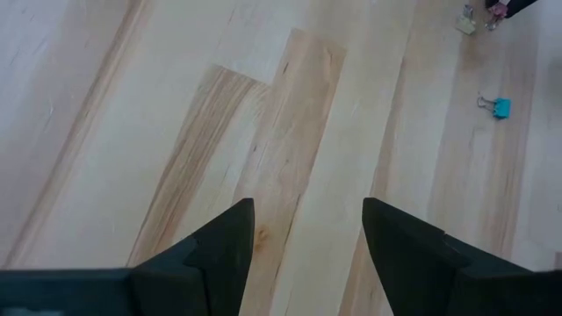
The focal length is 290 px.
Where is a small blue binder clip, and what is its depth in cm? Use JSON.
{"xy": [498, 106], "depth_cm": 22.6}
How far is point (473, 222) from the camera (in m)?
0.21
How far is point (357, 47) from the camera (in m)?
0.21
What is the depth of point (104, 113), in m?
0.17
